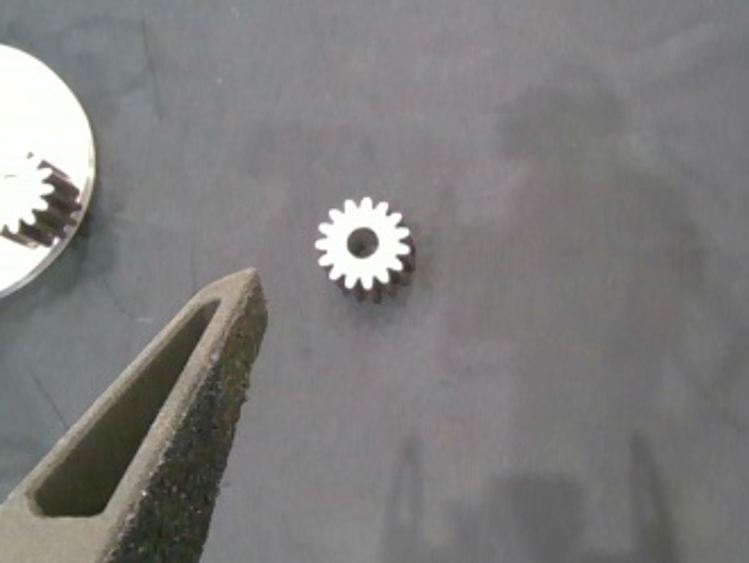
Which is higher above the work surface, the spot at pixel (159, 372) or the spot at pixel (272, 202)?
The spot at pixel (159, 372).
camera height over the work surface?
33.8 centimetres.
